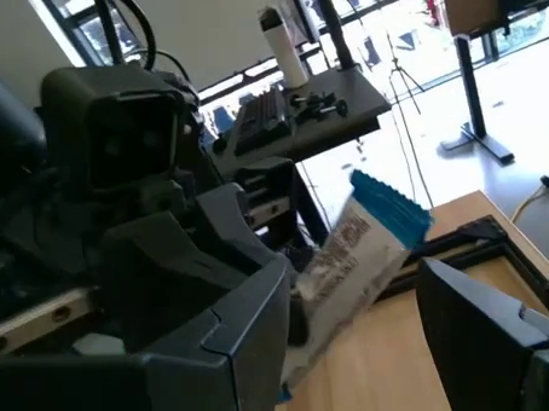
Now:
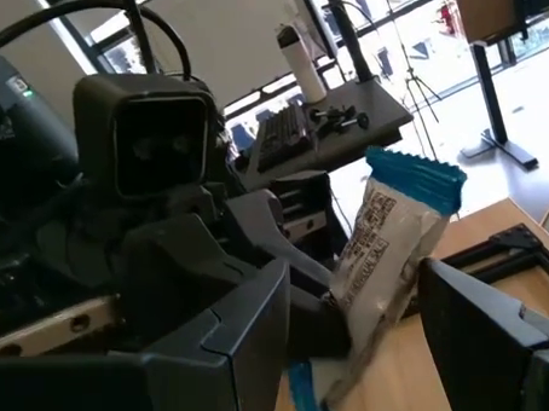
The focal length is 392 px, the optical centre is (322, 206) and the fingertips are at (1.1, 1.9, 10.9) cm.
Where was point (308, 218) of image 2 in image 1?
[273, 203]
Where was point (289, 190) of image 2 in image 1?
[256, 175]
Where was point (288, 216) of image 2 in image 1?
[253, 202]
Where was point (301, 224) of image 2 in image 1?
[266, 210]
